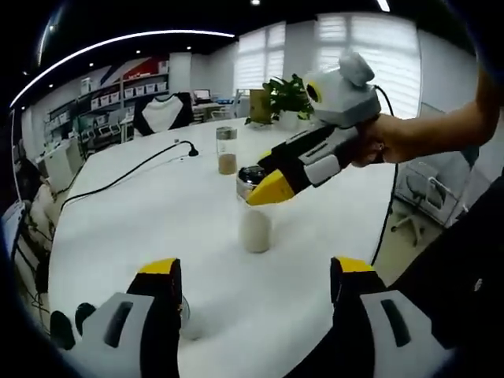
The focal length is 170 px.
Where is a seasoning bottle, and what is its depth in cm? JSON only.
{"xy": [226, 134], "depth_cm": 39.6}
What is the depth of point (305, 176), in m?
0.150
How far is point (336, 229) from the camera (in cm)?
28.8
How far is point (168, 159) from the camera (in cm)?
53.1
